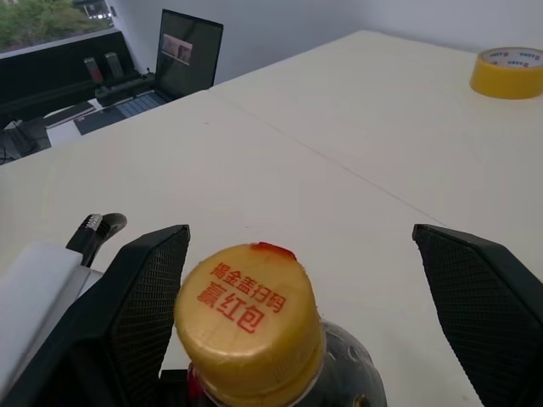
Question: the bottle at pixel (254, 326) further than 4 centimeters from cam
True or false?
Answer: True.

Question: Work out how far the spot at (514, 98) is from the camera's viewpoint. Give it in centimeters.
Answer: Approximately 45.4 centimeters.

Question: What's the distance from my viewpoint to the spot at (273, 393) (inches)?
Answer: Approximately 2.6 inches.

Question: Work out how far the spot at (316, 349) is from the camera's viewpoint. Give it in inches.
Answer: Approximately 2.8 inches.

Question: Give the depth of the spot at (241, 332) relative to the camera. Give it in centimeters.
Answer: Approximately 6.3 centimeters.

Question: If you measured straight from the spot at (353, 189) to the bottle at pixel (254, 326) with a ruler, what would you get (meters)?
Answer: Approximately 0.300 meters.

